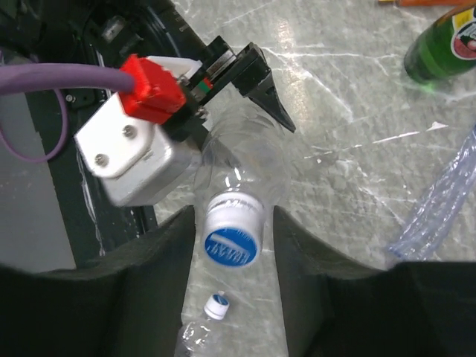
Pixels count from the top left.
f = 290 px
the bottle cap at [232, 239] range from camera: 13.3 cm.
